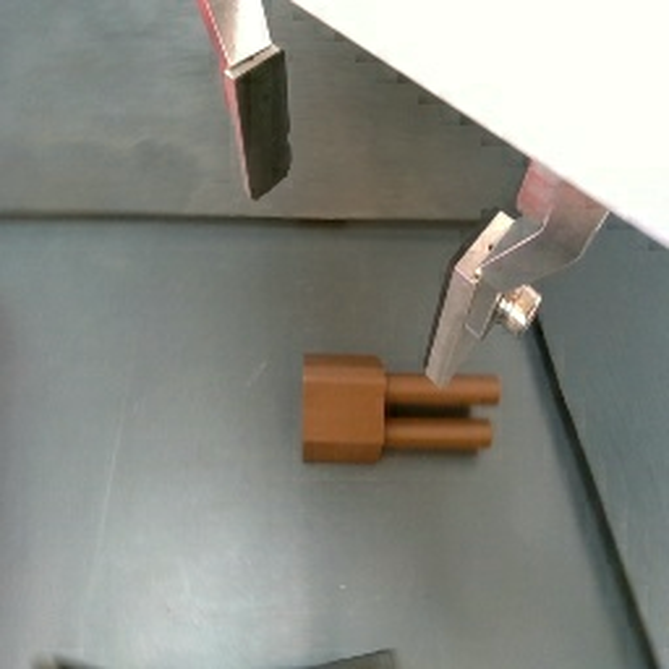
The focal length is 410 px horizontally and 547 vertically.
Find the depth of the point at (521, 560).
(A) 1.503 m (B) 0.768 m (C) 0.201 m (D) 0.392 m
C

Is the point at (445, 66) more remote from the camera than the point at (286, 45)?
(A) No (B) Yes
A

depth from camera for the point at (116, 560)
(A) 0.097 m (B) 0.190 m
B

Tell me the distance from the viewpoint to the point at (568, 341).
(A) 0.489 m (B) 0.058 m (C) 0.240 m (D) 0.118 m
C

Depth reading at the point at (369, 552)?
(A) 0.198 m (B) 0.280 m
A

